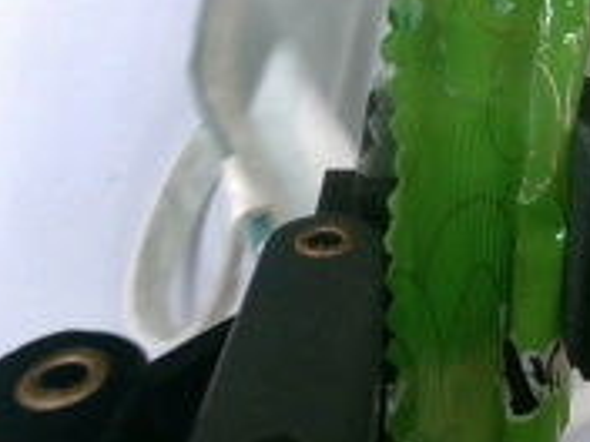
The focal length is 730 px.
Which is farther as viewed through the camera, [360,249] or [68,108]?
[68,108]

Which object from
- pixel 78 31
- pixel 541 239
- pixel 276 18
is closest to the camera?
pixel 541 239

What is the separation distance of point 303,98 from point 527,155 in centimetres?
21.5

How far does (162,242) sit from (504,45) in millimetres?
322

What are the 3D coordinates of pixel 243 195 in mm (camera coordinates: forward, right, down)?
(247, -16, -9)

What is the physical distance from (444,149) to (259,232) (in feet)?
0.547

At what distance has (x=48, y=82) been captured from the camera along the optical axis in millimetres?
437

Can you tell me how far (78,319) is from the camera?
395 mm

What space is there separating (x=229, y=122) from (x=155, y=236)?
0.136m

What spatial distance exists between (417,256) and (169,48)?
35.7cm

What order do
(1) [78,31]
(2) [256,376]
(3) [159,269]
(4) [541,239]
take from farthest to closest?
(1) [78,31] > (3) [159,269] > (4) [541,239] > (2) [256,376]

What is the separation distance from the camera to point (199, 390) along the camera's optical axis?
7.7cm

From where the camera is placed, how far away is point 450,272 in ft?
0.295

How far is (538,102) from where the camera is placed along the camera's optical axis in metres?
0.087

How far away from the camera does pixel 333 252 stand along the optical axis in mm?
78

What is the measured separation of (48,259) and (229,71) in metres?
0.175

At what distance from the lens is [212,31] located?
0.897ft

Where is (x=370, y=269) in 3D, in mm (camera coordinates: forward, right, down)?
(75, 8, 5)

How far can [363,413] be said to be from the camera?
58 millimetres

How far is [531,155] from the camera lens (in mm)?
87

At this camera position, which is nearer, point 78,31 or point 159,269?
point 159,269

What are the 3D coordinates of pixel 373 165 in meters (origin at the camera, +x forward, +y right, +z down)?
(0.091, 0.010, -0.007)

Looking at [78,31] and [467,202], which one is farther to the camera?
[78,31]
